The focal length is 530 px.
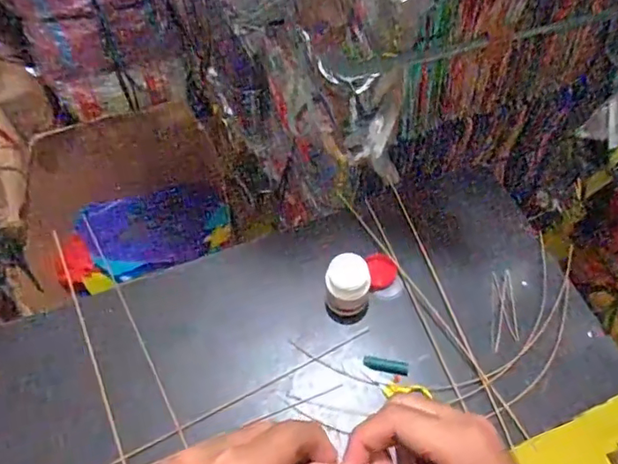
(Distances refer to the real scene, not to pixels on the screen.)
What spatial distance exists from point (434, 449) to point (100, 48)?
1495 millimetres

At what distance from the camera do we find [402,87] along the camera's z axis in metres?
0.830

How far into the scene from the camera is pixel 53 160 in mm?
1336

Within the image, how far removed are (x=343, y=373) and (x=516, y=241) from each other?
1.046ft

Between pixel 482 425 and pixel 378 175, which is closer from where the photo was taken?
pixel 482 425

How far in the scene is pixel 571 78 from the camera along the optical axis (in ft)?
3.180

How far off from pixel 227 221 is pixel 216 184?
0.107 m

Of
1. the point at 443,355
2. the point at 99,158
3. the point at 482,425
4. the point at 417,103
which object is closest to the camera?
the point at 482,425

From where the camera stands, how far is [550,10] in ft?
2.735

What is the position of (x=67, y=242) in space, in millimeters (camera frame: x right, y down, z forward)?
(-596, 25, 1362)

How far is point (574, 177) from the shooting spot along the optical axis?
54.68 inches

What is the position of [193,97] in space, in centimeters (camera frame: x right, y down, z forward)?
(-34.8, -40.7, 163.9)

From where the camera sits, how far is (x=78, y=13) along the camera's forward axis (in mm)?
1416

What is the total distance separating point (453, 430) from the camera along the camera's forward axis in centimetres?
29.1

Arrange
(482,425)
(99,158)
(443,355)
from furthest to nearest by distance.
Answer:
(99,158)
(443,355)
(482,425)

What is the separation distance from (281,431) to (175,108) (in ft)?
4.216

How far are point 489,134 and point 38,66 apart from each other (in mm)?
1228

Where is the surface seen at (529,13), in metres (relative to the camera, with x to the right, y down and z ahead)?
(0.352, -0.349, 0.825)

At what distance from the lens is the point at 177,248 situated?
4.753 ft

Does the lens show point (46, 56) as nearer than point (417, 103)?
No

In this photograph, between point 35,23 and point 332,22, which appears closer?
point 332,22

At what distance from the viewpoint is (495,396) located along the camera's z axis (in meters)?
0.657

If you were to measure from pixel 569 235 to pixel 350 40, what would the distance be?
1029mm
